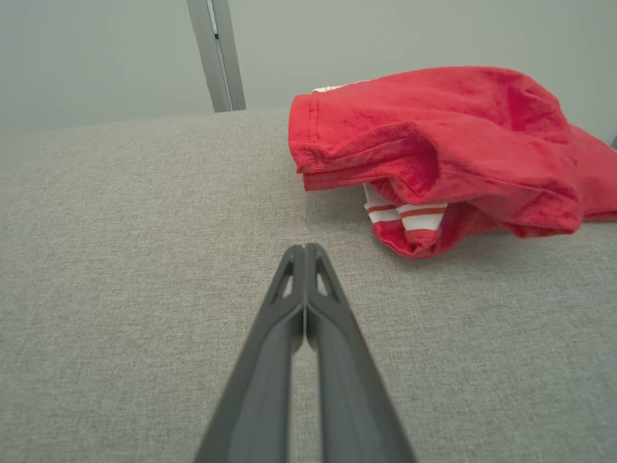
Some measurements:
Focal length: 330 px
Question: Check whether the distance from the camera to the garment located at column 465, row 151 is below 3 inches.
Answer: nope

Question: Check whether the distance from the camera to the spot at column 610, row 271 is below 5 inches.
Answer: nope

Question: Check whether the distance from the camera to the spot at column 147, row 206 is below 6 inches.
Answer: nope

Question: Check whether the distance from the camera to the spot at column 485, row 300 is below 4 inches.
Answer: nope

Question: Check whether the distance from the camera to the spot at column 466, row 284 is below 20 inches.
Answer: yep

